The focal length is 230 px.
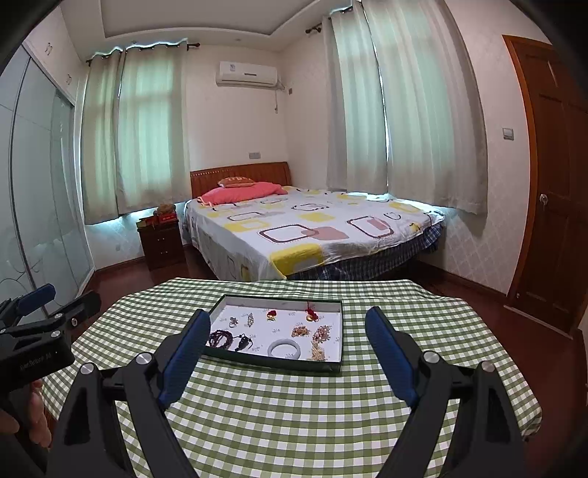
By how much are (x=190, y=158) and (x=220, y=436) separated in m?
2.776

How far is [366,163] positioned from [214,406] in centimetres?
207.6

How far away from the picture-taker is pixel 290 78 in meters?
2.455

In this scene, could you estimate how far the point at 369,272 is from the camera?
1079 millimetres

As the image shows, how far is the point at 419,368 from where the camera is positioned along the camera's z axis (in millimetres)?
70

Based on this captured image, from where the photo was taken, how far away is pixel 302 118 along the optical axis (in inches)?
100.85

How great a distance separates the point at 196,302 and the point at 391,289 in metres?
0.626

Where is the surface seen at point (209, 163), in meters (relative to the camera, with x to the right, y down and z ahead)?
(-0.951, -1.110, 2.541)

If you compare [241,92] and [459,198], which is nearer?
[459,198]

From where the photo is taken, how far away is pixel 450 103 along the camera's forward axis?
1.004 m

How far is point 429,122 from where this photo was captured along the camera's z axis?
1196 mm

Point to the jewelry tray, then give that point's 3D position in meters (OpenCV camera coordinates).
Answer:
(333, 364), at (0.087, 0.205, 0.372)

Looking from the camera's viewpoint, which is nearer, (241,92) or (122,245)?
(122,245)

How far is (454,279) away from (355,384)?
1.637m

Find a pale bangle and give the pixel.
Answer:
[284,348]

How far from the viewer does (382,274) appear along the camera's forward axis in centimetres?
116.6

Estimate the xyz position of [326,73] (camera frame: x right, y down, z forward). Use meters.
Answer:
(0.434, -1.912, 1.811)

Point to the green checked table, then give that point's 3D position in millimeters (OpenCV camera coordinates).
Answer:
(294, 412), at (14, 268, 309)

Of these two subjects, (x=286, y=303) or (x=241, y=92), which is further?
(x=241, y=92)

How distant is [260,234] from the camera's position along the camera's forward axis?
1016 mm

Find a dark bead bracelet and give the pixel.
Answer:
(221, 337)
